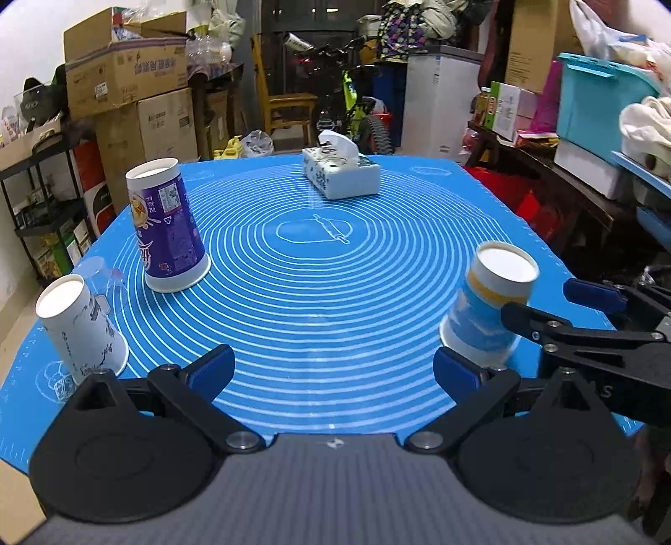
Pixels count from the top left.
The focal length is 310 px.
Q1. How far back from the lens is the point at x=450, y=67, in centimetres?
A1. It's 120.4 centimetres away.

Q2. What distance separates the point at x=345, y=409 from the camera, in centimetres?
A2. Around 20.3 centimetres.

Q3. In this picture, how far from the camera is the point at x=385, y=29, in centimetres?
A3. It's roughly 165.6 centimetres from the lens.

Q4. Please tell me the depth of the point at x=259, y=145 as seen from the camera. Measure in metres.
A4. Depth: 1.811 metres.

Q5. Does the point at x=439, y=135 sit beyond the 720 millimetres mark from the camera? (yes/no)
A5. Yes

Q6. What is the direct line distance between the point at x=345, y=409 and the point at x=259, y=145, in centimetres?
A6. ~190.4 centimetres

